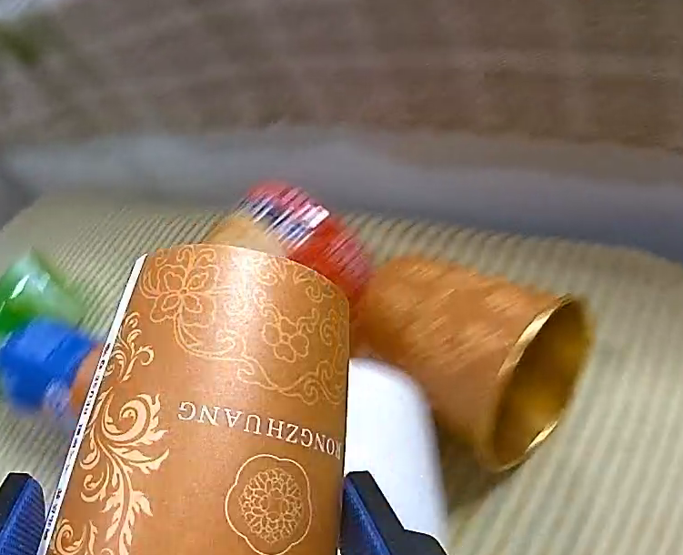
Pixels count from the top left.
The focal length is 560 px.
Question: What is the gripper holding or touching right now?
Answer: The gripper has an orange-brown paper cup with a gold floral pattern between its jaws.

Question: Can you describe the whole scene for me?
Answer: Several items sit on a beige ribbed surface, with a blurry brownish background behind them. An orange-brown patterned cup is up close between dark gripper jaws, and a similar cup with a gold interior lies on its side to the right. Around them are blurry red, white, blue and green objects.

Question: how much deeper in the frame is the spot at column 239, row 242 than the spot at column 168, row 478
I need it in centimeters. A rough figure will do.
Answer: 16

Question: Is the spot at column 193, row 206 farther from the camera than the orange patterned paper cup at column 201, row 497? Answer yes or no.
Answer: yes

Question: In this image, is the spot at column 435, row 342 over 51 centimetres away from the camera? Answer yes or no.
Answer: no

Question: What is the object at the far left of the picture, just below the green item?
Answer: It is a blurry blue object that looks like a plastic cap or the top of a bottle.

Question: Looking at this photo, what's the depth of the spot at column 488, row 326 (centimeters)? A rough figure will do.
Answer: 20

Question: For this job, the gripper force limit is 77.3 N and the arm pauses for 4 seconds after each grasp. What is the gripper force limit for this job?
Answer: The gripper force limit is 77.3 N.

